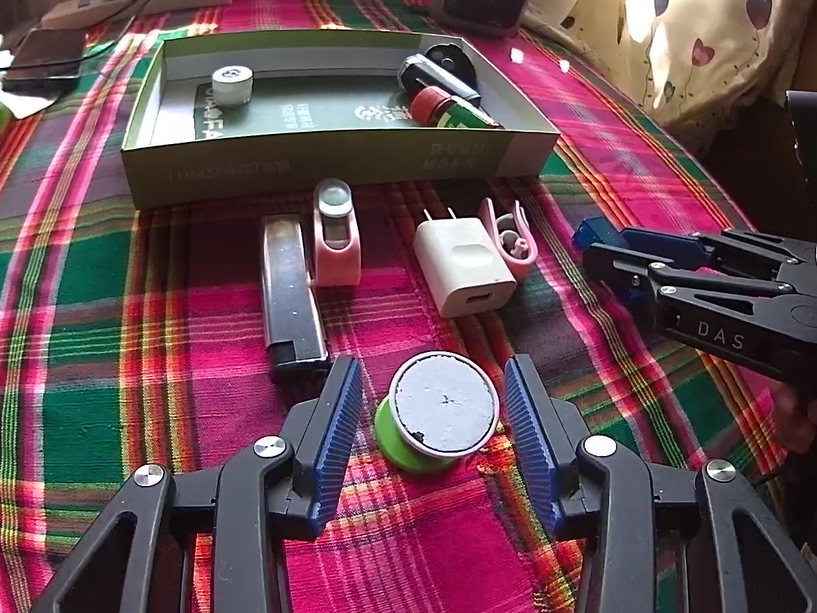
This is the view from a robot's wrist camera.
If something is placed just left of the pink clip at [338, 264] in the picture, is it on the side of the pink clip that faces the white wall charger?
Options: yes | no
no
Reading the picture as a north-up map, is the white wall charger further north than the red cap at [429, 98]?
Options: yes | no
no
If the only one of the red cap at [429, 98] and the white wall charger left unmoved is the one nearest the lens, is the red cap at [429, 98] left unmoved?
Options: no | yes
no
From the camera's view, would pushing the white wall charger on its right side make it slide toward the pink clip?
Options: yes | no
yes
